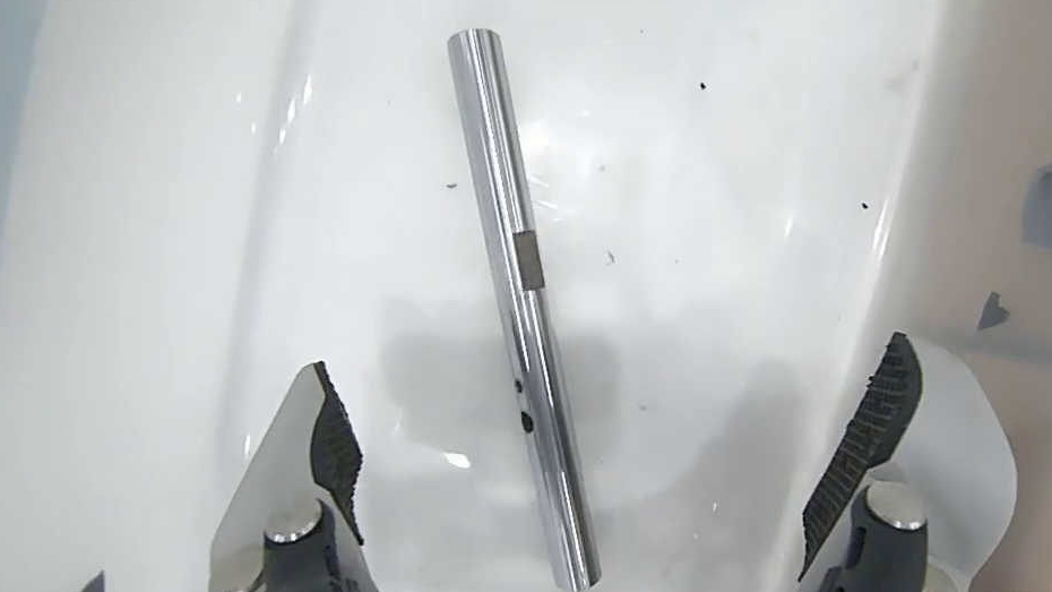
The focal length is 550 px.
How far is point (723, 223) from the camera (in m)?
0.15
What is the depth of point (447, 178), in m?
0.15
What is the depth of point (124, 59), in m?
0.14
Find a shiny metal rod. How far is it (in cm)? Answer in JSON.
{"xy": [475, 52], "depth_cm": 14.5}
